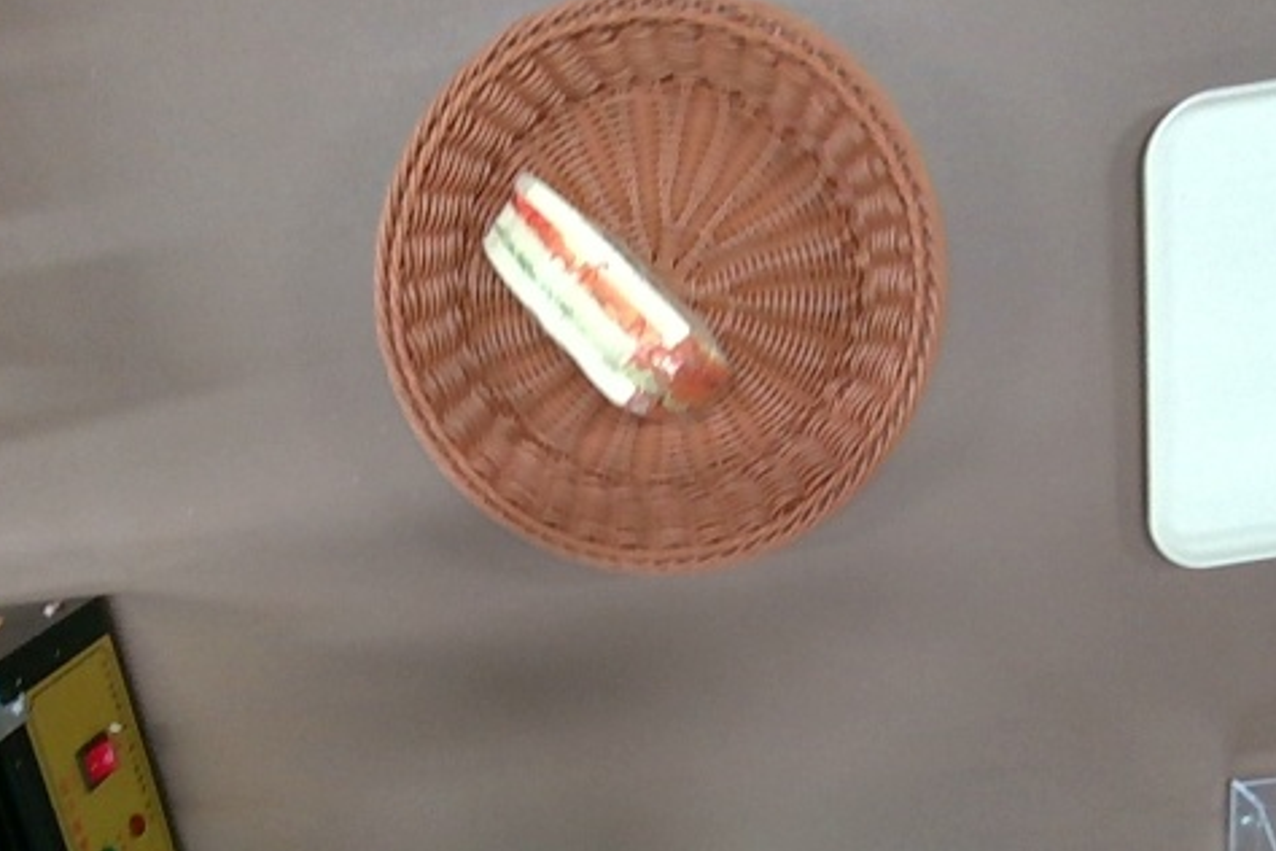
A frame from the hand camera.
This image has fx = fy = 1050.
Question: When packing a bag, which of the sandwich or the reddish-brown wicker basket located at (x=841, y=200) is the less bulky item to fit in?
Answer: The sandwich

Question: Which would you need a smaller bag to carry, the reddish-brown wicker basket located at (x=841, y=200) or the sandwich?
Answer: The sandwich

